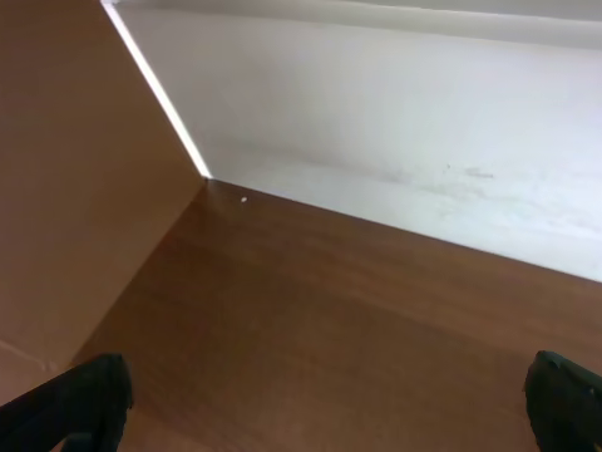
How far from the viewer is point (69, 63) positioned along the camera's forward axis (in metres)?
0.582

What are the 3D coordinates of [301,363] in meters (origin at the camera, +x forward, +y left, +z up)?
(0.601, -0.002, -0.202)

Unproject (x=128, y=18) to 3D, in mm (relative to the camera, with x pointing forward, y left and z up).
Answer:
(611, 250, 302)

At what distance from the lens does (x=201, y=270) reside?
0.740m

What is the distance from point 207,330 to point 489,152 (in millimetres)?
495

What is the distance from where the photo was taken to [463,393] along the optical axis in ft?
1.732

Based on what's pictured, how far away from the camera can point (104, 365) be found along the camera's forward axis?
0.088 metres

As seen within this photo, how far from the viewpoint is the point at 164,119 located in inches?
29.67

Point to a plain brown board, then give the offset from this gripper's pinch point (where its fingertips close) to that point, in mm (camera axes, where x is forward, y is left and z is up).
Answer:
(18, 163), offset (458, 370, 114)

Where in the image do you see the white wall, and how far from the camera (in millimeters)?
[458,150], 517 millimeters

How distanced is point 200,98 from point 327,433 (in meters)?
0.544

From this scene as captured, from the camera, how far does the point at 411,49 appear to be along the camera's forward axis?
438 mm

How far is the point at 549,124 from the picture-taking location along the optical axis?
429 millimetres

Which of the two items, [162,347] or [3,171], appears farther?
[162,347]

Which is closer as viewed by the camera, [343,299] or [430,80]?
[430,80]

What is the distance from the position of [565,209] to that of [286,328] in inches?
17.01

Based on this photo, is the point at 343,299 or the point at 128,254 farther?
the point at 128,254

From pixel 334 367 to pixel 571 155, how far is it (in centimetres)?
41.5

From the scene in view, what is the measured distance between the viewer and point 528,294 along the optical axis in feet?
1.934
